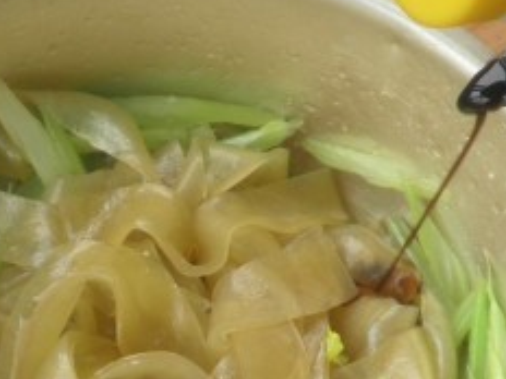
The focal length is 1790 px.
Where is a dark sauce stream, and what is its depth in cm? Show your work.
Pixel: (435, 197)
Edges: (380, 288), (487, 112)
Size in the image = √((487 - 380)² + (288 - 112)²) = 206 px
True size ≈ 4.4 cm
Depth = focal length · true size / size in the image = 1790 · 4.4 / 206 = 38.2 cm
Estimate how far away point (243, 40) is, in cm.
41.8
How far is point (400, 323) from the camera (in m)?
0.420
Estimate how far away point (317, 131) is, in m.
0.437
